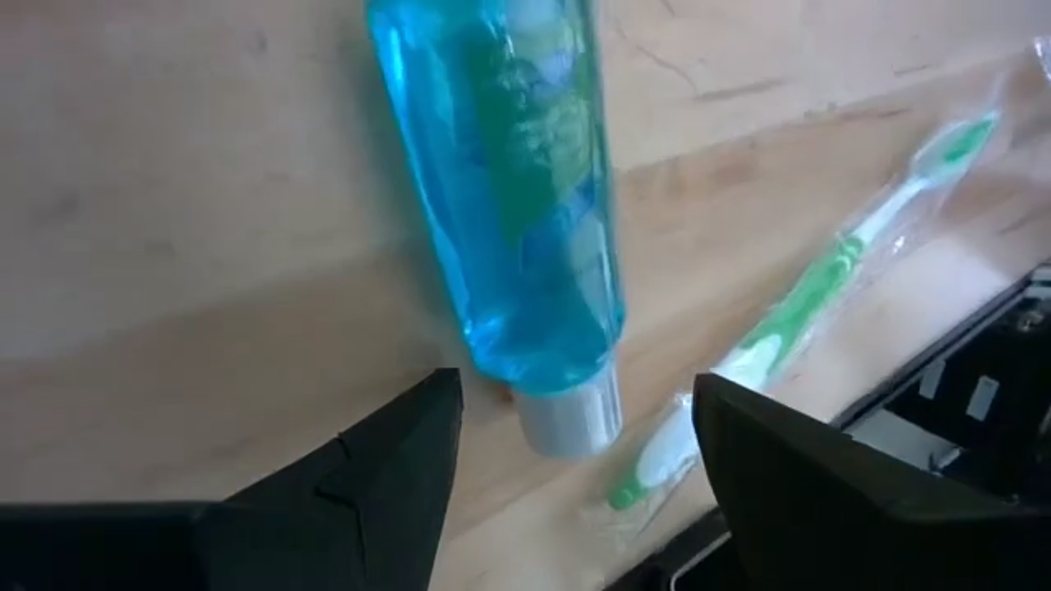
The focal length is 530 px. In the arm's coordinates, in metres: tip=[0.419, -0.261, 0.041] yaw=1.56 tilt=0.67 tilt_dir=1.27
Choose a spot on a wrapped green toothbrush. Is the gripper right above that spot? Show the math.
Wrapped green toothbrush: at (805, 312)
Where the gripper would land: (579, 393)
Error right in the image ≈ 0.095 m
Error up in the image ≈ -0.016 m (measured in the arm's xy plane; from this camera angle, the point appears above the landing spot)
Image right, in the arm's axes = (cos(yaw), sin(yaw)) = (cos(1.56), sin(1.56)) = (0.011, 1.000)
Image up, in the arm's axes = (-sin(yaw), cos(yaw)) = (-1.000, 0.011)
Move = error right * image right + error up * image up = 0.095 * (0.011, 1.000) + (-0.016) * (-1.000, 0.011) = (0.017, 0.095) m
New position = tip + move = (0.419, -0.261) + (0.017, 0.095) = (0.436, -0.166) m
Length of the move = sqrt(0.017^2 + 0.095^2) = 0.097 m
Lined up (within 0.02 m)? 0.097 >= 0.02, so no
